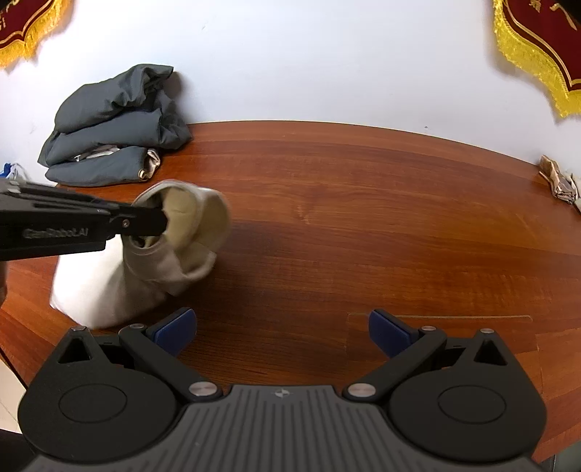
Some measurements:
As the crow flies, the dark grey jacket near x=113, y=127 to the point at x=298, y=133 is 411mm.
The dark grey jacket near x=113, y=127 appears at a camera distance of 450mm.
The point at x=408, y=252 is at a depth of 340mm.
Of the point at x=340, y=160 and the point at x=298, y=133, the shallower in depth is the point at x=340, y=160.
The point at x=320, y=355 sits 259mm from the camera.
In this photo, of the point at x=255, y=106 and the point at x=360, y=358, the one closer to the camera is the point at x=360, y=358.
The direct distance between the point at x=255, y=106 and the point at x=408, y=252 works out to 495mm.
